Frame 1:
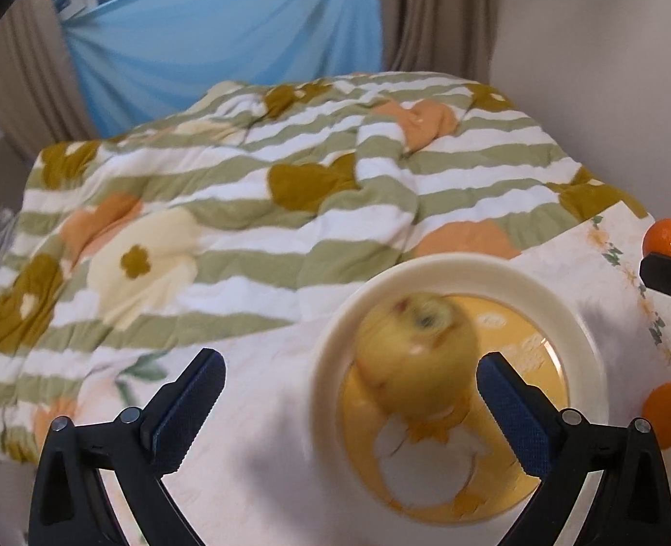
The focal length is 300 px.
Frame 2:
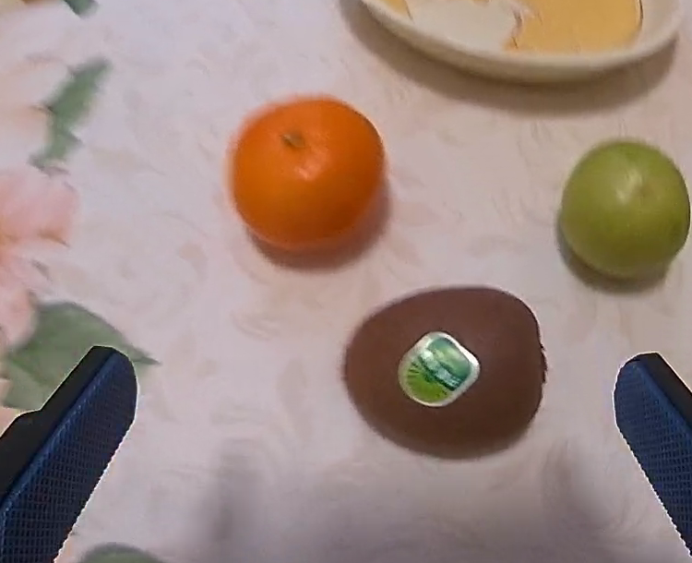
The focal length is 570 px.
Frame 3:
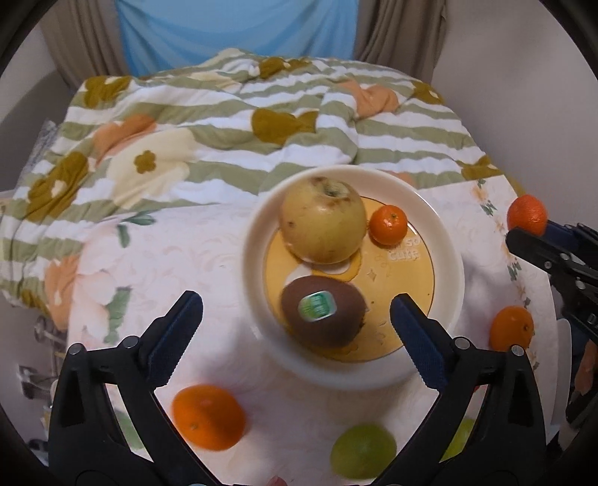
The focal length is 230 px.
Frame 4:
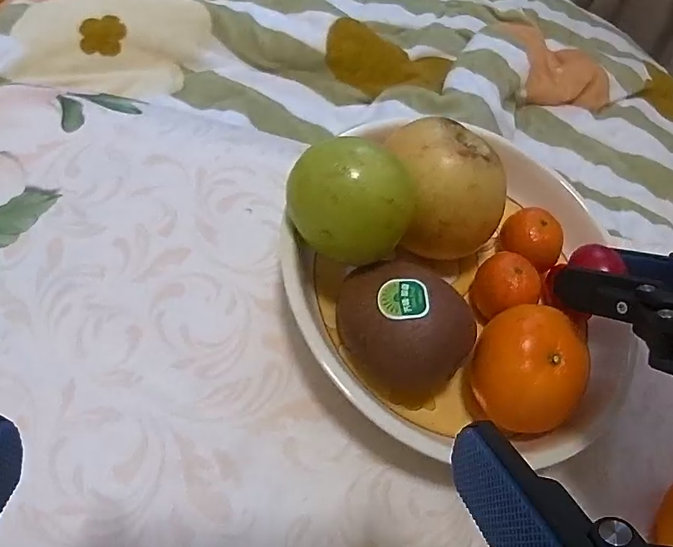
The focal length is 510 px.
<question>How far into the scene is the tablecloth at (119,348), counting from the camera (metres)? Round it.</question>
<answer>0.22 m</answer>
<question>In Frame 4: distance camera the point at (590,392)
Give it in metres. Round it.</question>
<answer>0.24 m</answer>
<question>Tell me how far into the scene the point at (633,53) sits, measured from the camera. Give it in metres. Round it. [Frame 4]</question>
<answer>0.94 m</answer>
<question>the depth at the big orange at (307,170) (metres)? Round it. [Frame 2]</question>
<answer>0.19 m</answer>
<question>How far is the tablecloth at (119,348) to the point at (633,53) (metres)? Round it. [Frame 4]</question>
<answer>1.20 m</answer>
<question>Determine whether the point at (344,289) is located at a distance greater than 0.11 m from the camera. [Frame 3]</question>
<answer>yep</answer>
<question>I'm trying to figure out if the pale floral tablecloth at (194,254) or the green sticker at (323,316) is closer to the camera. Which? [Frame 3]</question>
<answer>the green sticker</answer>
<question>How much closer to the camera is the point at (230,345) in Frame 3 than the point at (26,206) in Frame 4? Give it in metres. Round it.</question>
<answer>0.07 m</answer>
